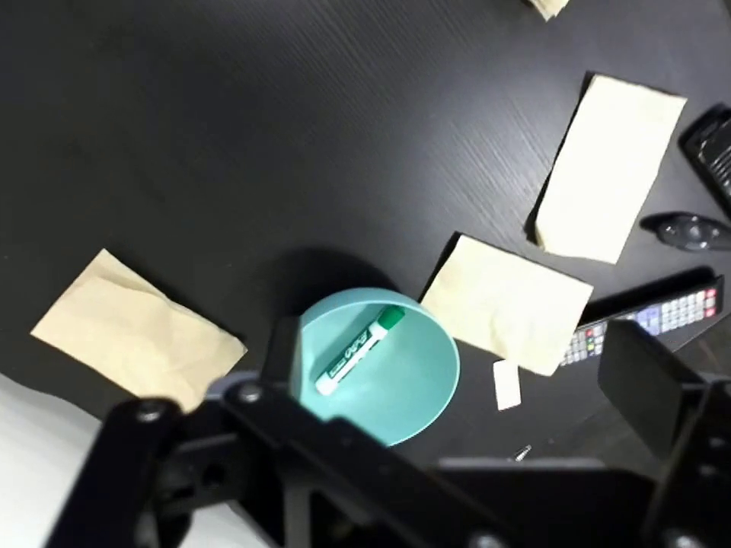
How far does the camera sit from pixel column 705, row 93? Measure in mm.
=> Approx. 515 mm.
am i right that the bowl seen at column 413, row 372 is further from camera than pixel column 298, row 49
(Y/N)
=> Y.
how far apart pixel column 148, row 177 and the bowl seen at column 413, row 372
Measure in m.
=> Approx. 0.314 m.
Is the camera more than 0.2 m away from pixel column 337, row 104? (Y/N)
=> Y.
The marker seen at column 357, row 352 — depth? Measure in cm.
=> Approx. 53.6 cm.
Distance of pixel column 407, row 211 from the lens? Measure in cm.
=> Approx. 51.2 cm.
